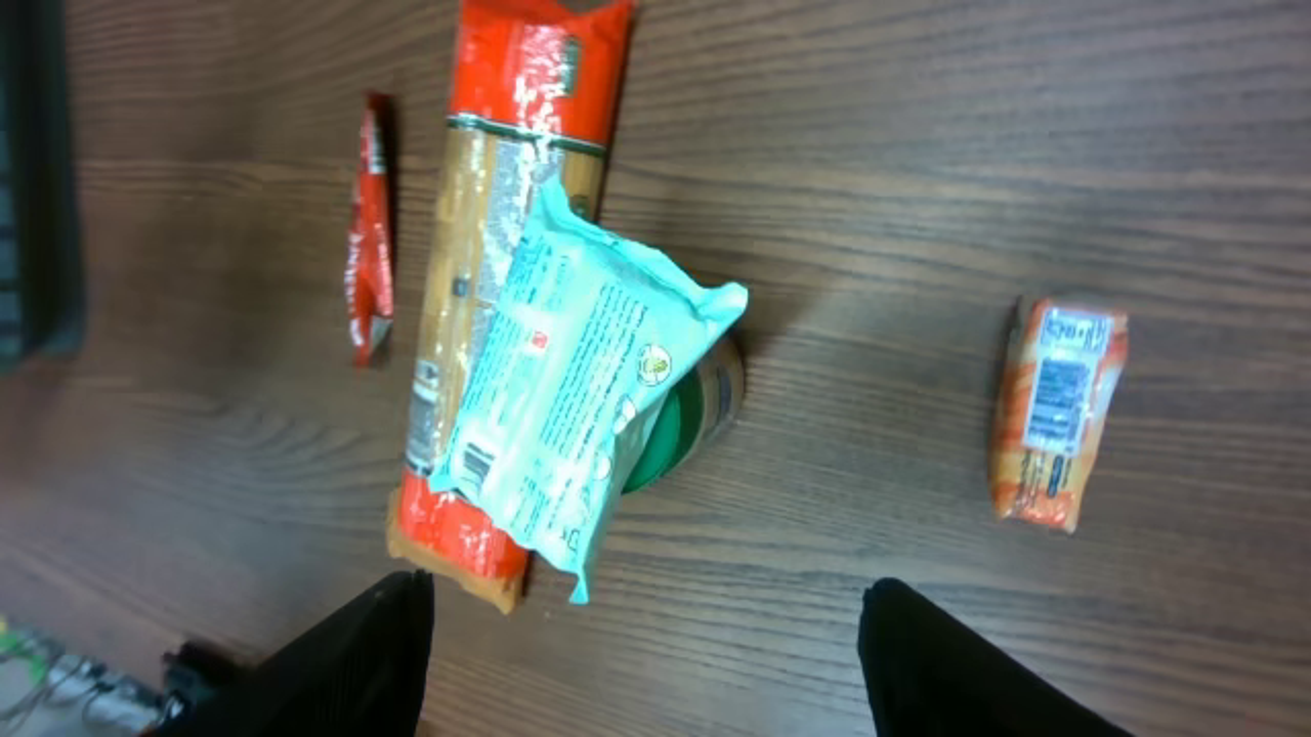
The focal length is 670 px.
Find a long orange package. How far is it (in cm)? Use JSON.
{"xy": [539, 54], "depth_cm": 28.5}
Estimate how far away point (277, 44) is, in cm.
39.3
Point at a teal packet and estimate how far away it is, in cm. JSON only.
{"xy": [607, 324], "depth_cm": 20.7}
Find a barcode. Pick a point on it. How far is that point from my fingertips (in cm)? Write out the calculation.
Where the fingertips would meet: pixel (648, 609), depth ≈ 9.5 cm
Barcode: pixel (1062, 379), depth ≈ 20.7 cm
Ahead = object depth - fingertip depth = 20.7 - 9.5 = 11.2 cm
Right of the fingertips ≈ 13.0 cm
Down from the fingertips ≈ -3.0 cm
Distance = √(ahead² + right² + down²) = √(11.2² + 13.0² + (-3.0)²) = 17.4 cm
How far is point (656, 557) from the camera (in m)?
0.34
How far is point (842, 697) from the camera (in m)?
0.31
